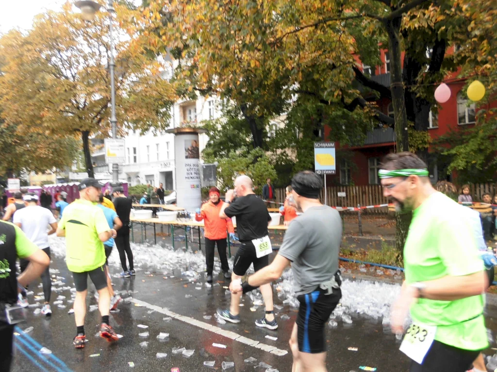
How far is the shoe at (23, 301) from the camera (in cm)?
548.0
